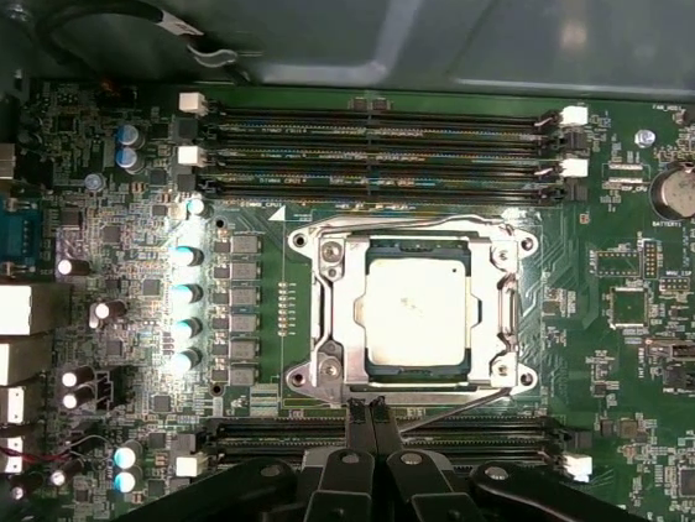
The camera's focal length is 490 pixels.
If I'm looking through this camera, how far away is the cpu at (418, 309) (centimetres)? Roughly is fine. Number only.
20
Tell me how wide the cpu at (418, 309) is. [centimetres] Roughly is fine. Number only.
4
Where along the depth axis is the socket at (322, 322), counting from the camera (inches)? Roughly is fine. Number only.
8
